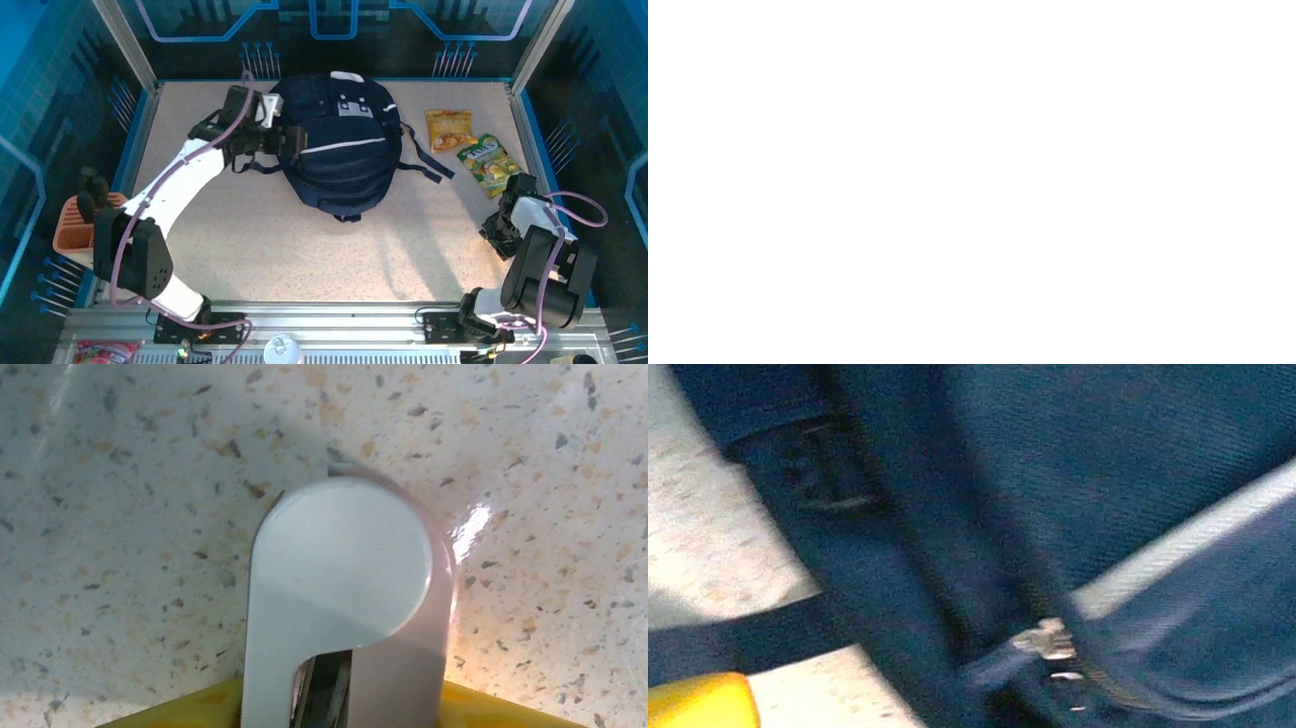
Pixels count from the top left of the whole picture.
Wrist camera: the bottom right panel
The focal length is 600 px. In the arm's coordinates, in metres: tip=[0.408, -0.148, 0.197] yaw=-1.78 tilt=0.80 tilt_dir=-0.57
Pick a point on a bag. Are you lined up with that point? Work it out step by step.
Bag: at (1213, 430)
Going straight down, the gripper lands at: (942, 683)
Gap right in the image ≈ 0.084 m
Gap up in the image ≈ 0.084 m
Image right, in the arm's axes = (cos(yaw), sin(yaw)) = (cos(-1.78), sin(-1.78)) = (-0.208, -0.978)
Image up, in the arm's axes = (-sin(yaw), cos(yaw)) = (0.978, -0.208)
Move = gap right * image right + gap up * image up = 0.084 * (-0.208, -0.978) + 0.084 * (0.978, -0.208) = (0.065, -0.100) m
New position = tip + move = (0.408, -0.148) + (0.065, -0.100) = (0.473, -0.248) m
Distance to move = sqrt(0.065^2 + (-0.100)^2) = 0.119 m
Lined up (within 0.02 m)? 0.119 >= 0.02, so no
